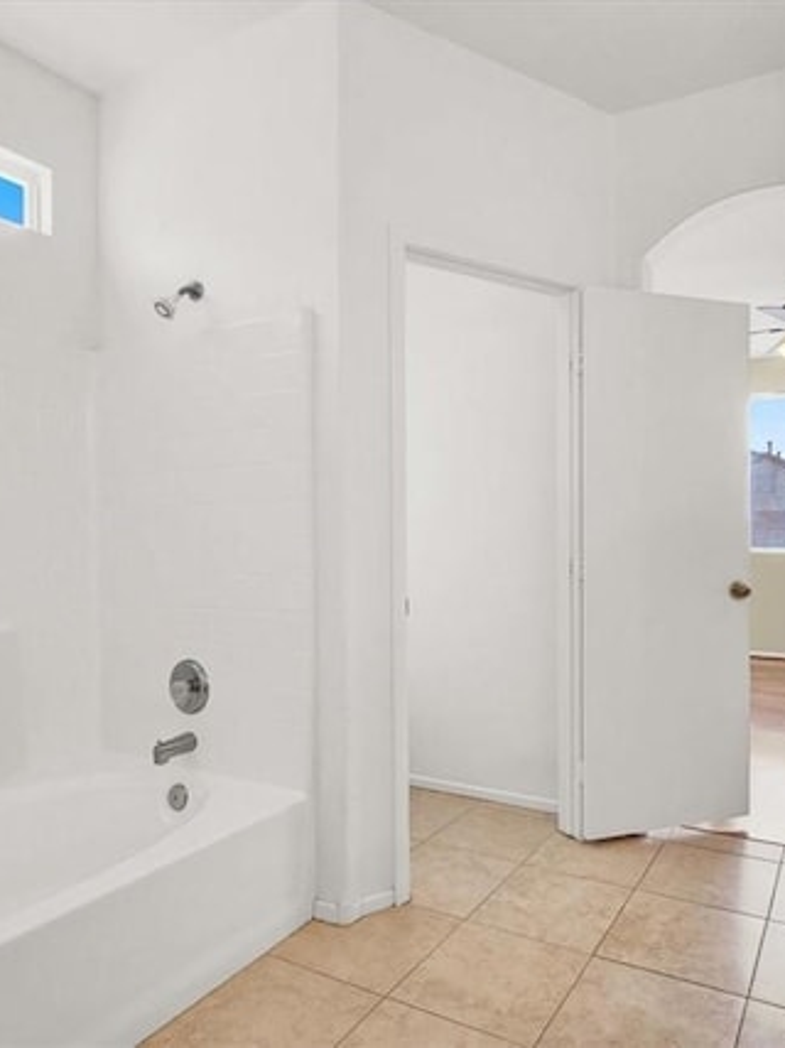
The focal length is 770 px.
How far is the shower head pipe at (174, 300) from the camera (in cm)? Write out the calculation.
Endpoints: (155, 313), (204, 285)
True span ~ 18.9 cm
Span in the image = sqrt((204 - 155)**2 + (313 - 285)**2) = 56 px
Depth = focal length * true span / span in the image = 770 * 18.9 / 56 = 259.9 cm
